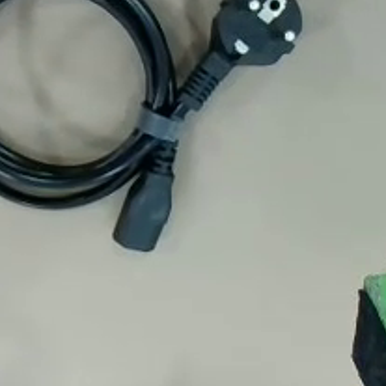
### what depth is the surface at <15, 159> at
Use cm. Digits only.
34.0

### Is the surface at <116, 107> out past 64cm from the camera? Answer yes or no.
no

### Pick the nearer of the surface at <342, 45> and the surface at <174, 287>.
surface at <342, 45>

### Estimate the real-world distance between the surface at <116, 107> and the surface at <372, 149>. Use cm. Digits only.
12.9

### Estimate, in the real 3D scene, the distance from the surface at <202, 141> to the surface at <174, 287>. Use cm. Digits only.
8.5

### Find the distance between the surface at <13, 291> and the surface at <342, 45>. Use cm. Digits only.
22.3

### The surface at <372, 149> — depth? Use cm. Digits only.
33.2

